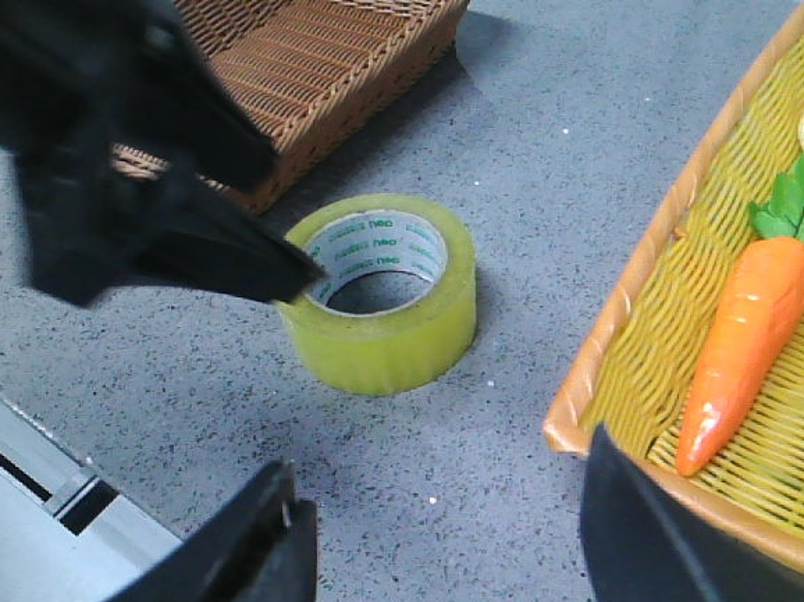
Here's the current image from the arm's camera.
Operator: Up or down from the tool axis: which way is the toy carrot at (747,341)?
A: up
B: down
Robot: B
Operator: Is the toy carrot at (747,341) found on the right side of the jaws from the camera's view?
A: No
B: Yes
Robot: B
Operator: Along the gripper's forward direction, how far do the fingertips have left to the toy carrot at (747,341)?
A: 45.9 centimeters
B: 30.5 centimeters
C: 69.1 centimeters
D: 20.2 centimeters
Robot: D
